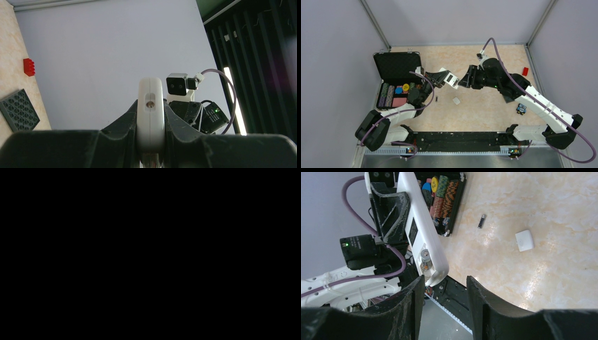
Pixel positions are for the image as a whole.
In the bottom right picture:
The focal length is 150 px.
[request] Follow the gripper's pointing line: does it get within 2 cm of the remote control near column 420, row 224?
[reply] Nope
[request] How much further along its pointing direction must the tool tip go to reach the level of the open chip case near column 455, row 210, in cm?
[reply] 36 cm
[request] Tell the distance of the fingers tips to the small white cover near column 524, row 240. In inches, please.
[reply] 12 in
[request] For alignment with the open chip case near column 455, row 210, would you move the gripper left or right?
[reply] Right
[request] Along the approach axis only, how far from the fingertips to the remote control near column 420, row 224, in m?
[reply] 0.04 m
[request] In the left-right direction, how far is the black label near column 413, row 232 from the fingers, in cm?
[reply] Left 4 cm
